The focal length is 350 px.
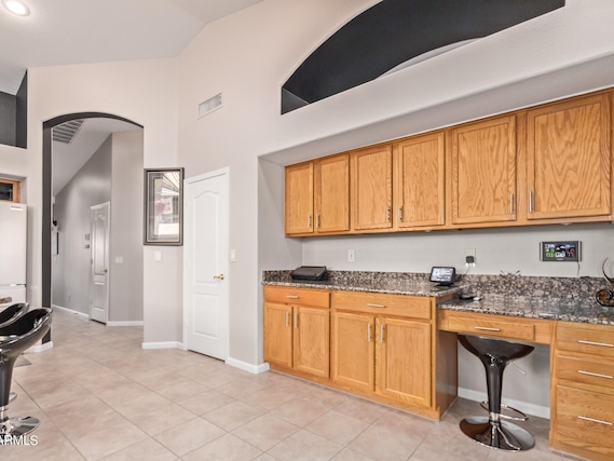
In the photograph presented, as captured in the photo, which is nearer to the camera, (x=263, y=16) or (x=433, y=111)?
(x=433, y=111)

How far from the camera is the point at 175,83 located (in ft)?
16.1

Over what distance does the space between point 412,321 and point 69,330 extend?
18.8 feet

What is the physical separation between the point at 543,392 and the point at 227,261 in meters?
3.20

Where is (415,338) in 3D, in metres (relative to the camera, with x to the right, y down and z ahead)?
(0.82, 0.82, 2.63)

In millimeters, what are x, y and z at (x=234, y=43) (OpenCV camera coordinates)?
(-843, -2179, 4056)

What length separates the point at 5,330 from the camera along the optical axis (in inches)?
110

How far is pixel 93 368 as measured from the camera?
3.83m

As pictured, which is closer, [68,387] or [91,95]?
[68,387]

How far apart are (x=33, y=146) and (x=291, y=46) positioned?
12.3ft

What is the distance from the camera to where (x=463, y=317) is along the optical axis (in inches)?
98.6

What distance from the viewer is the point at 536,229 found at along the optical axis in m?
2.69

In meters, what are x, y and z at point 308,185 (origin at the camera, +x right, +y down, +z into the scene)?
(0.01, -0.49, 3.78)

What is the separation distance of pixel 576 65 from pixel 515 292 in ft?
5.33

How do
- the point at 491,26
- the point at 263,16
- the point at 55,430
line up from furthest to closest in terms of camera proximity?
the point at 263,16 → the point at 491,26 → the point at 55,430

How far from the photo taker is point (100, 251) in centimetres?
652

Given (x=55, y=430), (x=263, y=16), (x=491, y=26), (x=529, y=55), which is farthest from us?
(x=263, y=16)

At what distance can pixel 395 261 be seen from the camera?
3.42m

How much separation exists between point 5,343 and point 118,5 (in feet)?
11.5

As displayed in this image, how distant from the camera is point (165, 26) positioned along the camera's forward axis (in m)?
4.24

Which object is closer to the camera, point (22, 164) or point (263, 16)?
point (263, 16)

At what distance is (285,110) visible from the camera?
11.6 ft

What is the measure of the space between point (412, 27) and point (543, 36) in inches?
65.3
